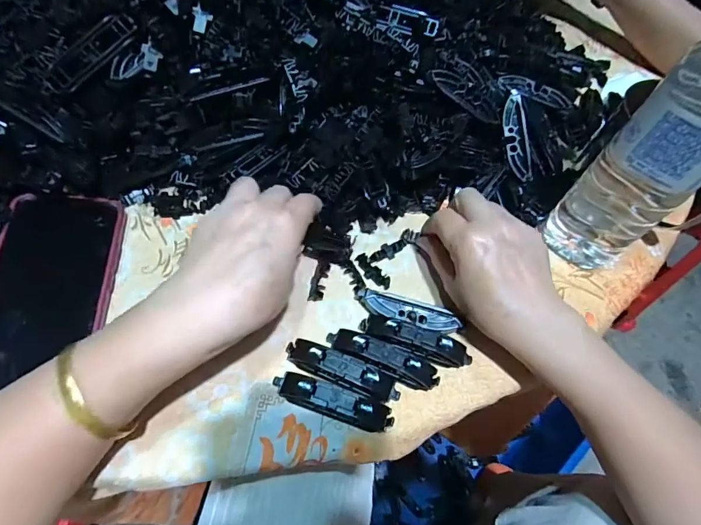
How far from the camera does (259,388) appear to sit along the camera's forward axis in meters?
0.287

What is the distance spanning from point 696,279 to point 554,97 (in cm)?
143.3

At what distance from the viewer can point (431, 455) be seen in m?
1.015

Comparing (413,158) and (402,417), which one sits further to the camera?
(413,158)

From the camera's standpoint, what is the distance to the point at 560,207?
0.361m

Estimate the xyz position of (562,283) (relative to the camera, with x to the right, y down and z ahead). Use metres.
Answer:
(0.174, 0.017, 0.349)

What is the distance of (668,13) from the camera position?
453mm

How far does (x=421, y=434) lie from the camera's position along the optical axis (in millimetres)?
287

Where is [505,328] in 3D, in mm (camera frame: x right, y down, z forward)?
(101, 43, 276)

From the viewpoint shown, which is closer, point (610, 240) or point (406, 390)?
point (406, 390)

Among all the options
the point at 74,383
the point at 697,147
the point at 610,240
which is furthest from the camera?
the point at 610,240

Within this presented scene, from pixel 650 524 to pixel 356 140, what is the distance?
339 mm

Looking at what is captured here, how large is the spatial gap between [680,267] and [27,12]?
127.7 cm

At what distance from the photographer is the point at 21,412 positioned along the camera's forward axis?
0.220 m

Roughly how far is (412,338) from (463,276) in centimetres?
5.6

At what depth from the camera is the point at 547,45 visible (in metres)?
0.470

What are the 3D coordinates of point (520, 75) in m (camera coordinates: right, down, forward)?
(0.163, -0.179, 0.406)

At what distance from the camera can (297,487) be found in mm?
300

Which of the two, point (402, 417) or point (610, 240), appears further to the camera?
point (610, 240)

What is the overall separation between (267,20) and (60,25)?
0.505ft

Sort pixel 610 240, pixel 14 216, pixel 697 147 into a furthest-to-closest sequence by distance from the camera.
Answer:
pixel 610 240
pixel 14 216
pixel 697 147

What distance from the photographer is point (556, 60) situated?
0.466 metres

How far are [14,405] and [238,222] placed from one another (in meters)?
0.149
